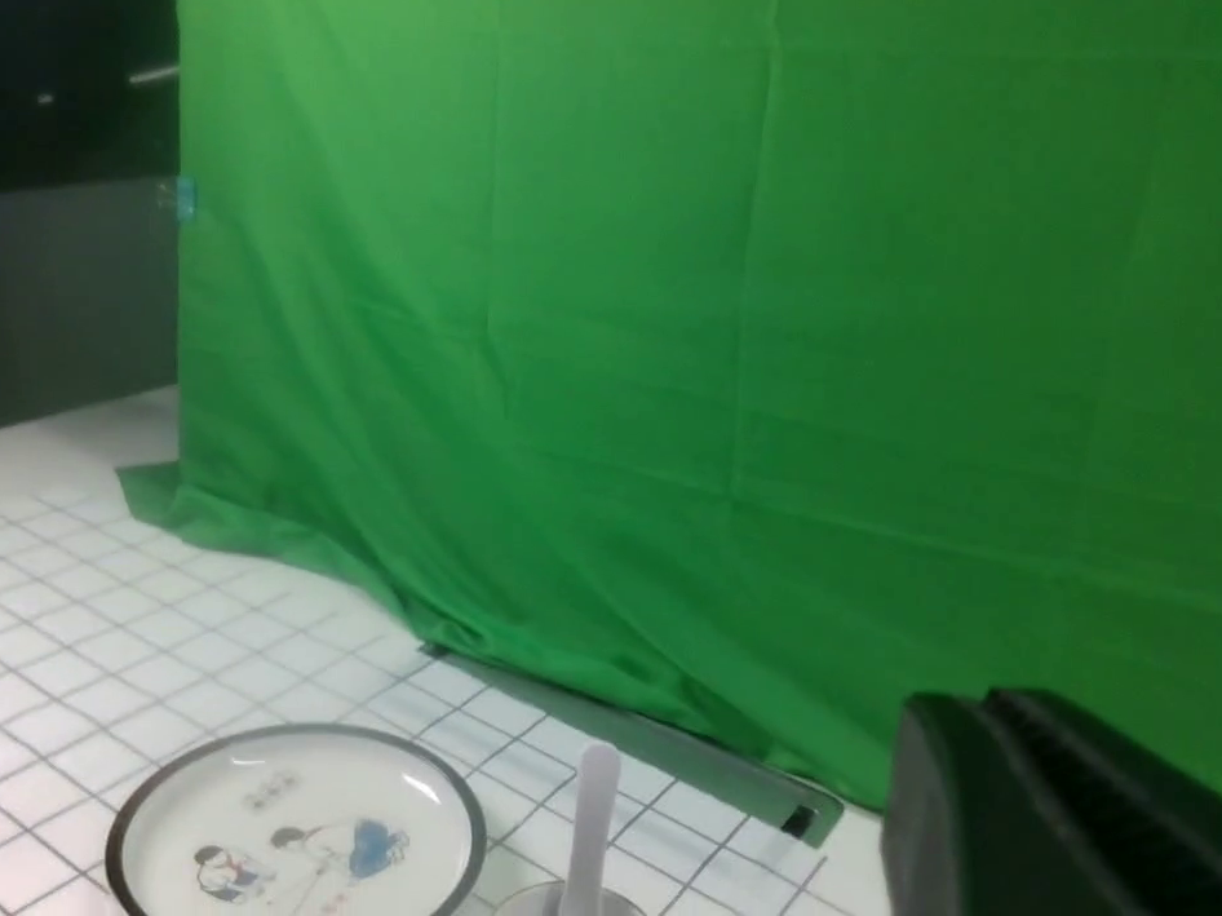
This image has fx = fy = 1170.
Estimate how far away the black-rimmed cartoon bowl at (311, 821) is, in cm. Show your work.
Physical size ~ 18.5 cm
Opposite edges: (116, 820), (482, 820)
Size in the image = 482 - 116 = 366 px
Distance = focal length * physical size / size in the image = 1170 * 18.5 / 366 = 59.1 cm
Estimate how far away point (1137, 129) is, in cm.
55.2
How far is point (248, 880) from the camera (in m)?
0.586
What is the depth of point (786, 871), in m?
0.640
